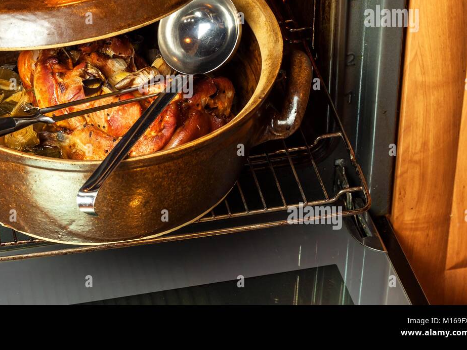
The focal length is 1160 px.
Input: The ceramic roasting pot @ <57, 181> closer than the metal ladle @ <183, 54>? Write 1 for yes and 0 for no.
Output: 1
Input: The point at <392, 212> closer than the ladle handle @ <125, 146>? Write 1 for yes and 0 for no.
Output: 0
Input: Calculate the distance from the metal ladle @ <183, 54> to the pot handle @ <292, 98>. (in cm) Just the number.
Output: 15.2
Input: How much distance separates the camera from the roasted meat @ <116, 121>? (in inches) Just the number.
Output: 44.4
